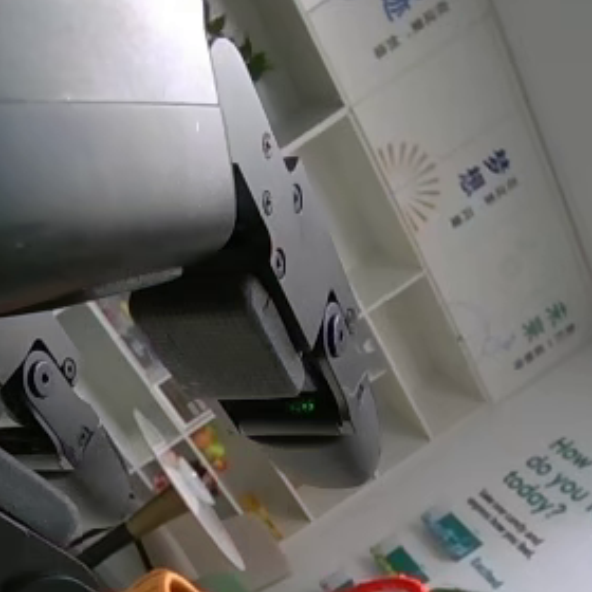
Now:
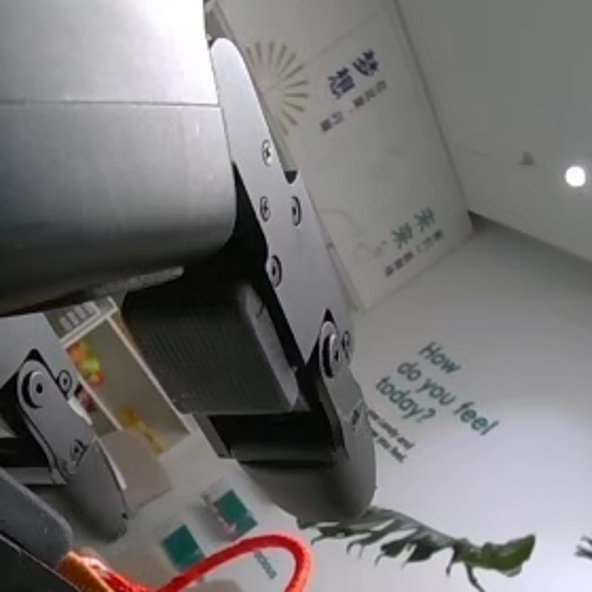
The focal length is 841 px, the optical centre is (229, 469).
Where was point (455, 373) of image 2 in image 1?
[588, 468]
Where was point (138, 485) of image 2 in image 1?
[257, 570]
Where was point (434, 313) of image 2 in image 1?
[566, 407]
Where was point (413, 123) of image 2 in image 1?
[545, 218]
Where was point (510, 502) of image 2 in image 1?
out of view
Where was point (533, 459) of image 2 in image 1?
out of view
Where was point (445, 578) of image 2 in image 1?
out of view
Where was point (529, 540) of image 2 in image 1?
out of view
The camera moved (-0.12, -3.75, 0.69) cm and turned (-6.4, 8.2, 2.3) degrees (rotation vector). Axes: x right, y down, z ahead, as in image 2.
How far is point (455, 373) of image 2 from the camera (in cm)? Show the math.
In image 1: (588, 468)
Lens distortion: small
With the camera's turn undone = (588, 468) rotated by (6.4, -8.2, -2.3) degrees = (453, 364)
Shift in y = 364 - 373 = -9 px, too small to triangulate
Depth ~ 369.4 cm
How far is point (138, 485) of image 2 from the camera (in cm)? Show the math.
In image 1: (257, 570)
Lens distortion: small
With the camera's turn undone = (257, 570) rotated by (6.4, -8.2, -2.3) degrees = (139, 477)
Shift in y = 477 - 485 = -8 px, too small to triangulate
Depth ~ 371.8 cm
